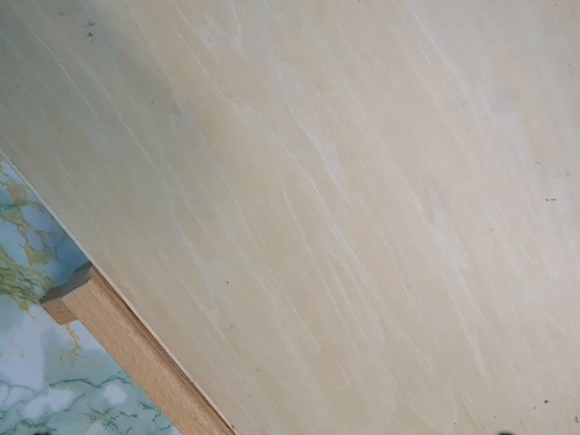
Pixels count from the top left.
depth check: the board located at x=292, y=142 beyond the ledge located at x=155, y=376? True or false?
false
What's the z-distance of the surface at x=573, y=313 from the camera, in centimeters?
29.3 cm
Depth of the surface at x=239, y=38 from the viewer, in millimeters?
199 mm
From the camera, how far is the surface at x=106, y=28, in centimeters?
19.3 cm
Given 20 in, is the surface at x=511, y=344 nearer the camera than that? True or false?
true
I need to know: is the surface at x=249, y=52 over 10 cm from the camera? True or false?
true
